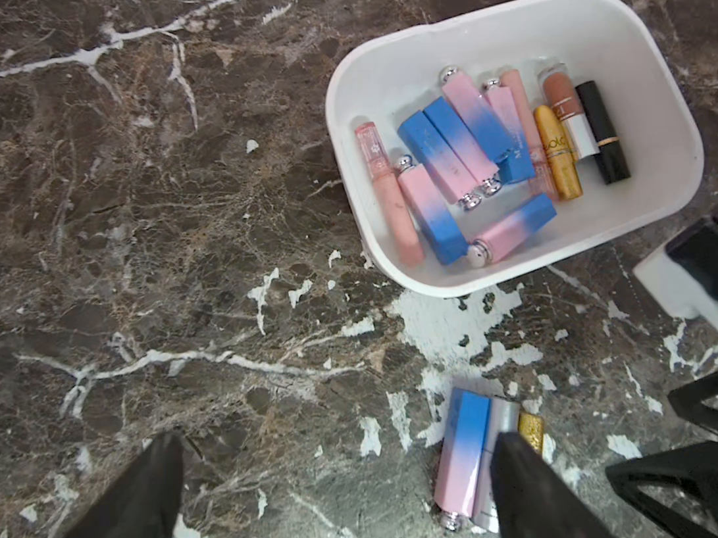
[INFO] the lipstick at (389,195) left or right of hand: right
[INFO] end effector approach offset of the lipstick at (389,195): 0.23 m
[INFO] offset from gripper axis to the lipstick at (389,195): right by 0.04 m, down by 0.05 m
